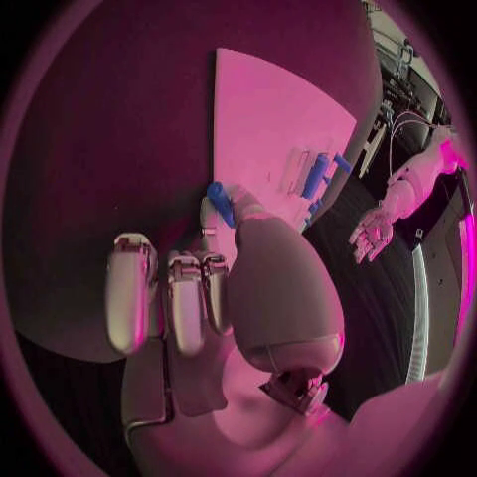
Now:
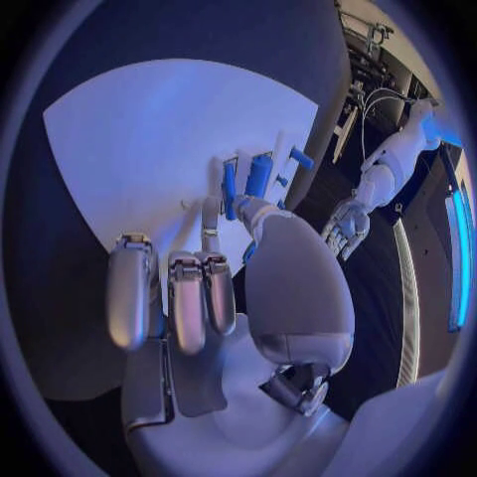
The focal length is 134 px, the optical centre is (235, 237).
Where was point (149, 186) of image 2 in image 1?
[262, 145]
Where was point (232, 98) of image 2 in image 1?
[314, 105]
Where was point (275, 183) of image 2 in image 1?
[321, 181]
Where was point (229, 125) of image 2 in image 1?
[309, 123]
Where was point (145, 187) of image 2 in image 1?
[259, 144]
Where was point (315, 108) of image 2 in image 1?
[353, 121]
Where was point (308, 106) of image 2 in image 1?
[350, 120]
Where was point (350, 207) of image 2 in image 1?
[376, 215]
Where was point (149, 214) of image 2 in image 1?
[253, 168]
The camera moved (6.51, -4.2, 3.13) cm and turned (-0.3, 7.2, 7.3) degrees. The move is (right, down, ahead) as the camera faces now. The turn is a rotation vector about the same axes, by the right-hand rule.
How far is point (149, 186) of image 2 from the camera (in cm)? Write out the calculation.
Same point in image 1: (262, 145)
Lens distortion: too large to triangulate
Depth ~ 8.4 cm
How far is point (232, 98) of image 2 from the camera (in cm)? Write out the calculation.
Same point in image 1: (314, 105)
Lens distortion: too large to triangulate
Depth ~ 9.1 cm
